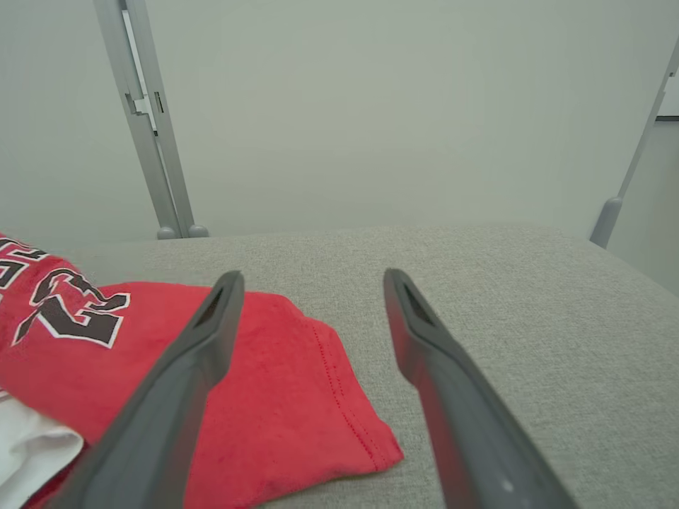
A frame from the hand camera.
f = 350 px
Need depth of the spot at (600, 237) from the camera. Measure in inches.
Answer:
34.5 inches
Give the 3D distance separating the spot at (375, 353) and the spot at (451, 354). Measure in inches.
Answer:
6.8 inches
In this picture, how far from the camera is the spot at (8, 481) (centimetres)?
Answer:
13.9 centimetres
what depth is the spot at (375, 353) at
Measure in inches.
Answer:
9.6 inches
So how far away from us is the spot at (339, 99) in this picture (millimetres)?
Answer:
639 millimetres
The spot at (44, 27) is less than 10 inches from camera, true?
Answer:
No
